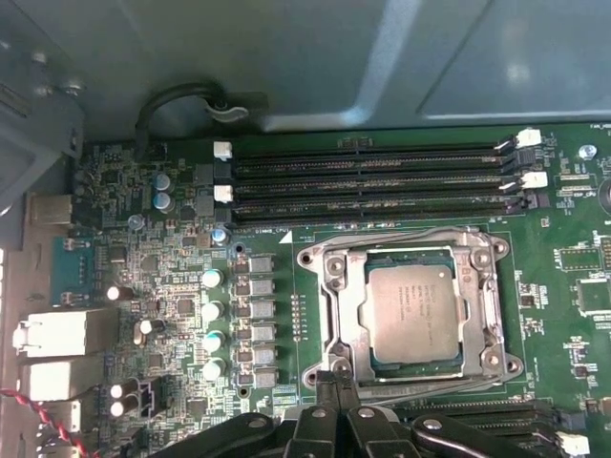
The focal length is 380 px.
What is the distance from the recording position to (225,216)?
6.45 inches

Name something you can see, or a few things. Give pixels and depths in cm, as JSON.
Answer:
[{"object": "small capacitors", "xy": [213, 310], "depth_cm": 17.0}]

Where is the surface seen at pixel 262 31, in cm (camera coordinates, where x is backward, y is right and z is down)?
(-12.3, -1.4, -6.6)

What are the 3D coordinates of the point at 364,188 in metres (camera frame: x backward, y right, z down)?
(-0.184, 0.028, -0.022)

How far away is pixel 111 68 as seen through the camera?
132 mm

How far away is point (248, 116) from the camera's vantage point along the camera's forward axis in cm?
17.8

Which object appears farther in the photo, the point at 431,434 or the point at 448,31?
the point at 448,31

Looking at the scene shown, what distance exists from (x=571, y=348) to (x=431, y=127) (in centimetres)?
12.7

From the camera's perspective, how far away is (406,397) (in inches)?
6.81

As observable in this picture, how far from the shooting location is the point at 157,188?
0.582 ft

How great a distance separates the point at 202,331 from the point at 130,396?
4.0 cm

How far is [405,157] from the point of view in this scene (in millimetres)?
186

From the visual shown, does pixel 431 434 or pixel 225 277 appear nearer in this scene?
pixel 431 434

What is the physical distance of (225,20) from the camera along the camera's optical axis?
0.383 ft

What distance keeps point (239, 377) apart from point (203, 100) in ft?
0.409

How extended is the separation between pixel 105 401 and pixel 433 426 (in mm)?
146

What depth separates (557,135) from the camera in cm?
19.3

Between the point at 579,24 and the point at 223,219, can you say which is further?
the point at 223,219
